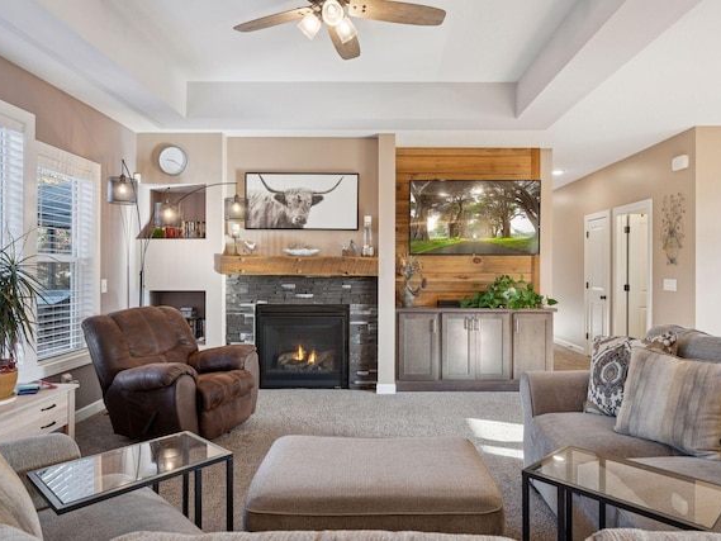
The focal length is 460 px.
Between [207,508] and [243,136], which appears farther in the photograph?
[243,136]

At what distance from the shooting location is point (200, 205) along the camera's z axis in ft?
16.2

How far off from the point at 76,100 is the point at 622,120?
189 inches

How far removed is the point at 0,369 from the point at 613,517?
118 inches

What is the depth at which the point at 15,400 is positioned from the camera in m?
2.59

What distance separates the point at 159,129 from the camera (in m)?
4.62

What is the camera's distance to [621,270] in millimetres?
5923

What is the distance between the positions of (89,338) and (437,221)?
3355 mm

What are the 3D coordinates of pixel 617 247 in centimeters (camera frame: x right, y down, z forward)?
(331, -29, 586)

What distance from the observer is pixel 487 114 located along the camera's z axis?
3.98 metres

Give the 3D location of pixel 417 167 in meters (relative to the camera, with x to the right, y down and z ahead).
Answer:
(0.63, -1.13, 5.06)

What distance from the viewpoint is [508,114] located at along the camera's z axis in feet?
13.0

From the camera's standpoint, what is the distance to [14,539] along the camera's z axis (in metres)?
0.65

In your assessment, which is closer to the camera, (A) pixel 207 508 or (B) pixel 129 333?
(A) pixel 207 508

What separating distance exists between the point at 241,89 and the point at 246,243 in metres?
1.50

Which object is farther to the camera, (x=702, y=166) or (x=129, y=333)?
(x=702, y=166)

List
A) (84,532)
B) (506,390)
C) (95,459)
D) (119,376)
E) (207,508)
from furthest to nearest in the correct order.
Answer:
(506,390)
(119,376)
(207,508)
(95,459)
(84,532)

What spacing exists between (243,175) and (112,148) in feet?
3.98

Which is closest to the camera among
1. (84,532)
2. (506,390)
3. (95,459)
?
(84,532)

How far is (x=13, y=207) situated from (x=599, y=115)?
472cm

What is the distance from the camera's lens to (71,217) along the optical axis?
390cm

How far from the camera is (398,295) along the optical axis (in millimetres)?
5002

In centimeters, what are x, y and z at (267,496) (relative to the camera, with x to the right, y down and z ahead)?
(-33, 80, 165)
